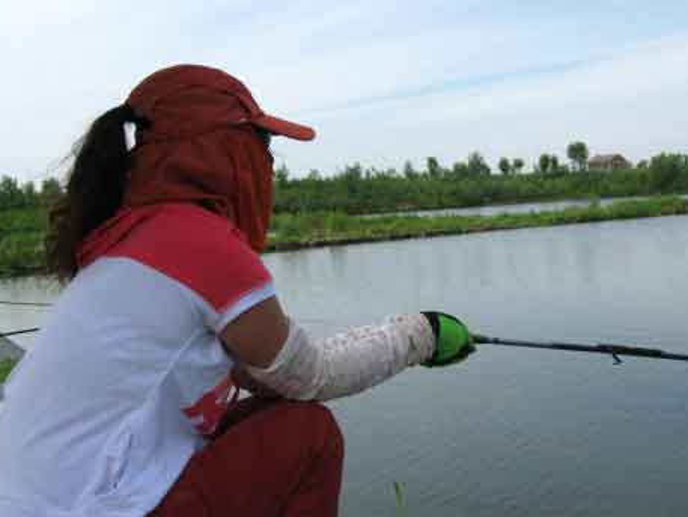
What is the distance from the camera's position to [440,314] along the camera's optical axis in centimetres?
169

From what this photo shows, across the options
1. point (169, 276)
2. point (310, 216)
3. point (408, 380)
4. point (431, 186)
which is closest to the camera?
point (169, 276)

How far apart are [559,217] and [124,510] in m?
25.0

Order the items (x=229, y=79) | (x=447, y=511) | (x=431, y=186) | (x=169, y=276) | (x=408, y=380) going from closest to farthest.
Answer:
(x=169, y=276), (x=229, y=79), (x=447, y=511), (x=408, y=380), (x=431, y=186)

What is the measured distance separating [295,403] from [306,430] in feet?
0.17

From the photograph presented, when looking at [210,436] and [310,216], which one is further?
[310,216]

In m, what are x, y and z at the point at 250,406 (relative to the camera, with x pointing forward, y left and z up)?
(1.56, 0.18, -0.29)

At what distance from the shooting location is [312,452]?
1.42m

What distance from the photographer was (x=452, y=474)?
4.07 meters

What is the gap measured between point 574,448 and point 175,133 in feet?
11.8

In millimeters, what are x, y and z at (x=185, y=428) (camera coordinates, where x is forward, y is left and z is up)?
(1341, 266, -286)

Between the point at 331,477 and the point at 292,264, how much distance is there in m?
15.5

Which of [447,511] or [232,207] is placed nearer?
[232,207]

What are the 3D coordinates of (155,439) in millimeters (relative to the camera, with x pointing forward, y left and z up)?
(1285, 303, -291)

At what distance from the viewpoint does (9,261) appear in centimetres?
1833

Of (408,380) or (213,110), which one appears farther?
(408,380)

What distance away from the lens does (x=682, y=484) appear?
3.82 metres

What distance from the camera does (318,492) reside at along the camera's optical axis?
4.72 ft

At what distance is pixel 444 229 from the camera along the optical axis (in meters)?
23.3

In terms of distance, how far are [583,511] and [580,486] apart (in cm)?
25

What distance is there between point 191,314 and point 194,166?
0.87 ft

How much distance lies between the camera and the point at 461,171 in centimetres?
5470

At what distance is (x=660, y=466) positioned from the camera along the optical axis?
405 cm
